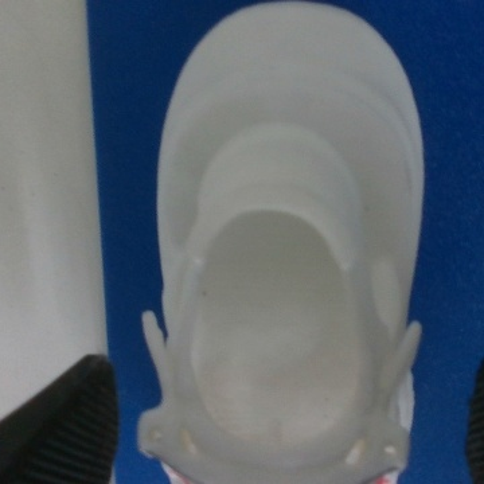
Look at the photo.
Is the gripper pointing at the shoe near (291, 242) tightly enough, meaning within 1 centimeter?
Nope
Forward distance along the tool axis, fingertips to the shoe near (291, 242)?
Close to 2.9 centimeters.
